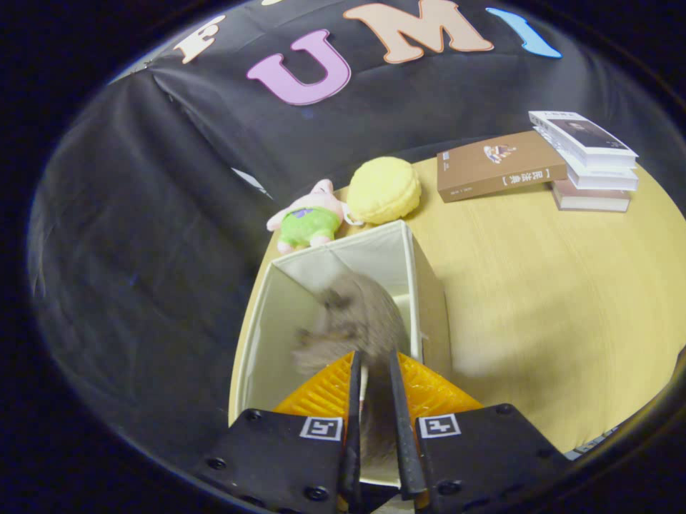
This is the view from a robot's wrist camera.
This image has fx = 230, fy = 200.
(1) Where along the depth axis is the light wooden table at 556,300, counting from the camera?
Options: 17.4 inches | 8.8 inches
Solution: 8.8 inches
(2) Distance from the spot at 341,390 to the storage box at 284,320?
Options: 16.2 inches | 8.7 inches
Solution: 8.7 inches
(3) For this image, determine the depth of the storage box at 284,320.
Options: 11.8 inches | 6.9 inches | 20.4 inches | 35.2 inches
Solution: 11.8 inches
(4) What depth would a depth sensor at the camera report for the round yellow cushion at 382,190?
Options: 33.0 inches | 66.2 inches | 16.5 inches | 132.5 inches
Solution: 16.5 inches
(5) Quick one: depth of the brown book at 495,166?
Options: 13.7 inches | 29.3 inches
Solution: 13.7 inches
